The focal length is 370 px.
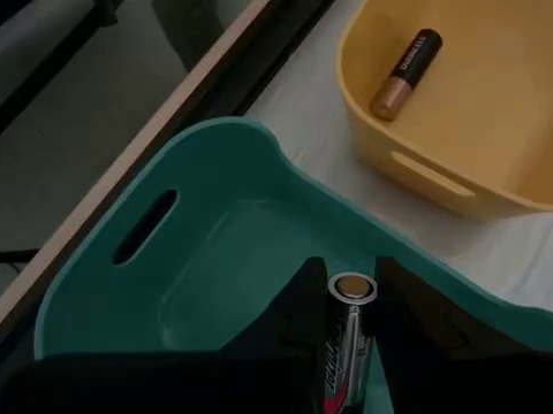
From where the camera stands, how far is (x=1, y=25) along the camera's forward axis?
1.334 metres

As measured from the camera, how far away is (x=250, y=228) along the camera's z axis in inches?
6.88

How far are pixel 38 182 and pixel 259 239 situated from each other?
1225 millimetres

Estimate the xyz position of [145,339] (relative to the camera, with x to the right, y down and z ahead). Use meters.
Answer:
(-0.051, 0.052, 0.151)

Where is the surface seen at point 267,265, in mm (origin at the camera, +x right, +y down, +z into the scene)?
(-4, 26, 171)

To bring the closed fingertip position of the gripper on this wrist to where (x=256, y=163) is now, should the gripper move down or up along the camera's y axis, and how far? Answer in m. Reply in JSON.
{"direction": "up", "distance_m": 0.037}

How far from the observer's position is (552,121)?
167mm

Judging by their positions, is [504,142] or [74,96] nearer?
[504,142]

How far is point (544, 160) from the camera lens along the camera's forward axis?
6.22 inches

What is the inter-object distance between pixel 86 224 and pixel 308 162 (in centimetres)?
10.7

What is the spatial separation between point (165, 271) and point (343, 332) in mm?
96

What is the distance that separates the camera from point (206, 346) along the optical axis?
162mm

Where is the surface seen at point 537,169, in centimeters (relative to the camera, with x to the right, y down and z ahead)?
(11.9, -1.7, 15.9)

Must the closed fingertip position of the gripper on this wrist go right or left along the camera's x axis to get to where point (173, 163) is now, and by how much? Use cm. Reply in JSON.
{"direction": "left", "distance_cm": 5.6}

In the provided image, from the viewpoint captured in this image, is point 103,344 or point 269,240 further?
point 269,240

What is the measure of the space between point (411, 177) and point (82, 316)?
12.9 cm

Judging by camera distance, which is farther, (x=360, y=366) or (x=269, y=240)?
(x=269, y=240)

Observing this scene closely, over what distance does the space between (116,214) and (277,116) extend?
0.313 ft

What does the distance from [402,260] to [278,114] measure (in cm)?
9.6

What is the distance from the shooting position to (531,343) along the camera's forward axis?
113 millimetres

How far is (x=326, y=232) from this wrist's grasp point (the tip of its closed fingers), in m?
0.061

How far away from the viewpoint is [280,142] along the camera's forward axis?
0.187 m

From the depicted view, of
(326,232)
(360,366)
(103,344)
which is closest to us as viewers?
(360,366)

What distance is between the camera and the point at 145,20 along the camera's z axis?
128.1 centimetres

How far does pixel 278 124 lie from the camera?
0.621ft

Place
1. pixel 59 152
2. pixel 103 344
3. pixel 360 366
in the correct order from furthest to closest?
pixel 59 152, pixel 103 344, pixel 360 366

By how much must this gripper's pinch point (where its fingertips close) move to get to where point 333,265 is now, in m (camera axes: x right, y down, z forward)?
(0.005, 0.006, 0.059)
